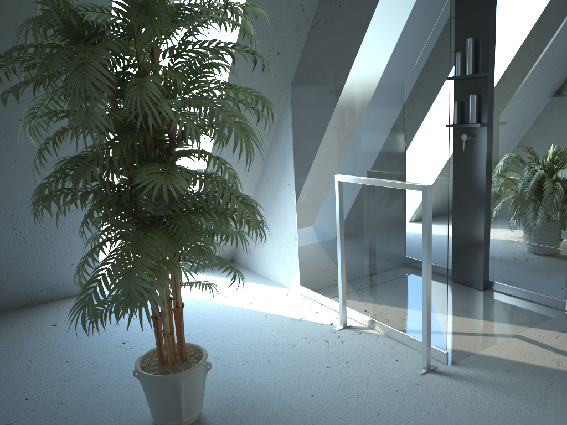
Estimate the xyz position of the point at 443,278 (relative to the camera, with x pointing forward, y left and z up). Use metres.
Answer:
(2.24, -0.73, -0.30)

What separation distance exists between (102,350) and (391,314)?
1.56 metres

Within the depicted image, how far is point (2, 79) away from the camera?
7.26ft

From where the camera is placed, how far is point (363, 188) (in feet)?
8.58

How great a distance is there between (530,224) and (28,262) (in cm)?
308

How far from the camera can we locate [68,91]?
1.42 metres

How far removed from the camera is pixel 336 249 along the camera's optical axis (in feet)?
9.52

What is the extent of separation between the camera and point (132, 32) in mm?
1687

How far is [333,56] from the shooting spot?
2.67 meters

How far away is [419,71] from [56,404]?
2165 millimetres

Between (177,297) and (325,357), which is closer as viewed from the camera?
(177,297)

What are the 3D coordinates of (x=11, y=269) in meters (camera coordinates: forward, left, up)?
(3.05, 1.69, -0.35)

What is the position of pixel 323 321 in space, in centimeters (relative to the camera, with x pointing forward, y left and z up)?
(286, -23, -63)

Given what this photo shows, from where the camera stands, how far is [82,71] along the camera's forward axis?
1.42m

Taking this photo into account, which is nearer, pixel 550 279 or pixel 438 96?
pixel 438 96

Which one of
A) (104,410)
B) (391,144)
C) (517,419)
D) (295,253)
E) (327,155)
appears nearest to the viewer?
(517,419)

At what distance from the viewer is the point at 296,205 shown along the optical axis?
3196mm

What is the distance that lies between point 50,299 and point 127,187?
210cm

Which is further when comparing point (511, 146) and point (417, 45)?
point (511, 146)

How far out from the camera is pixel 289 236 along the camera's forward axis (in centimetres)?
332

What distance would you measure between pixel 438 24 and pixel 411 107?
366 mm

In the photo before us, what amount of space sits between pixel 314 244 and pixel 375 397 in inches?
46.8

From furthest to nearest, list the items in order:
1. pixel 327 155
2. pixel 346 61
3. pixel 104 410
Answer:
pixel 327 155 → pixel 346 61 → pixel 104 410
